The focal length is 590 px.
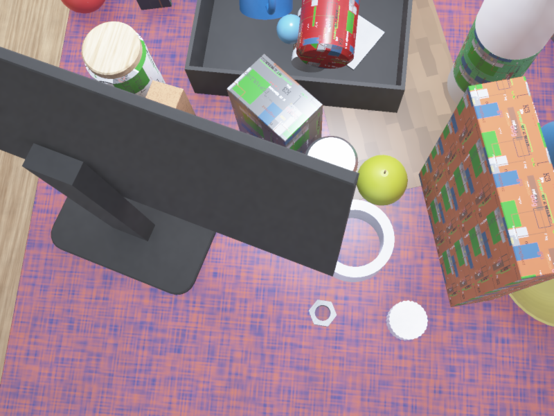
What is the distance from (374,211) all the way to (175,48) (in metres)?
0.399

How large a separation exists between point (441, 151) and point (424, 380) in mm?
297

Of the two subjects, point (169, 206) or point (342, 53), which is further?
point (342, 53)

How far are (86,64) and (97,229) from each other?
0.751 feet

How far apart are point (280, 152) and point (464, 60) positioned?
20.98 inches

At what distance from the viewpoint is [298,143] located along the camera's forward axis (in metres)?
0.735

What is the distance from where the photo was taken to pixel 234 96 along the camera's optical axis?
0.709 meters

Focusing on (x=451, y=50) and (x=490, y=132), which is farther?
(x=451, y=50)

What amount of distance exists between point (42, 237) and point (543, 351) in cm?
69.8

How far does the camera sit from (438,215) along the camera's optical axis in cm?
76.4

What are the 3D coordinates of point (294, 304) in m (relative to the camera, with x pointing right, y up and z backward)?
(0.024, -0.130, -0.801)

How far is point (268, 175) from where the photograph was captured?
0.367m

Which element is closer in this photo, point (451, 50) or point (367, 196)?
point (367, 196)

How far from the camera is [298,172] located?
13.27 inches

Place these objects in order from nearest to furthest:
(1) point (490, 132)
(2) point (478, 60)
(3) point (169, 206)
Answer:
(1) point (490, 132), (3) point (169, 206), (2) point (478, 60)

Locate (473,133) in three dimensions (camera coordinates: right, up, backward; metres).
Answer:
(0.191, 0.073, -0.578)

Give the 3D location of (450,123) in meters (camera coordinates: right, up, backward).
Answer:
(0.189, 0.092, -0.645)

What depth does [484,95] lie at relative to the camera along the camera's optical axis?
1.851 ft

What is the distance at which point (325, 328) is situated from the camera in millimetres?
790

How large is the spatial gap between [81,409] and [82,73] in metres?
0.489

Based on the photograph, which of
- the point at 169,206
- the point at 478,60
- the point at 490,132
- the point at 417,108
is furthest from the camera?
the point at 417,108

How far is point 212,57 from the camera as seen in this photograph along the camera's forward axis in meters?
0.896

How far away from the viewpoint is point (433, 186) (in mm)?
766
